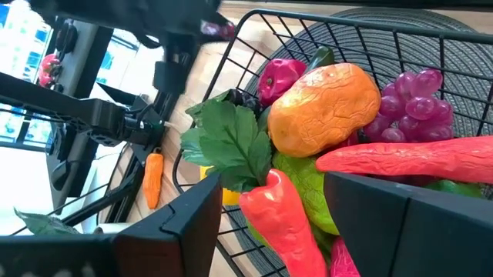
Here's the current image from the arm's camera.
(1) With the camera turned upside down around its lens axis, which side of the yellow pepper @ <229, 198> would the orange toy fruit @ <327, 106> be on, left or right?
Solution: left
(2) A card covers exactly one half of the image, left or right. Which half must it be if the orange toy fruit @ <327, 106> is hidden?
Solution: right
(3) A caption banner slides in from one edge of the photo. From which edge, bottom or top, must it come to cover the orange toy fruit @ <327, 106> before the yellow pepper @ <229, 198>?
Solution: top
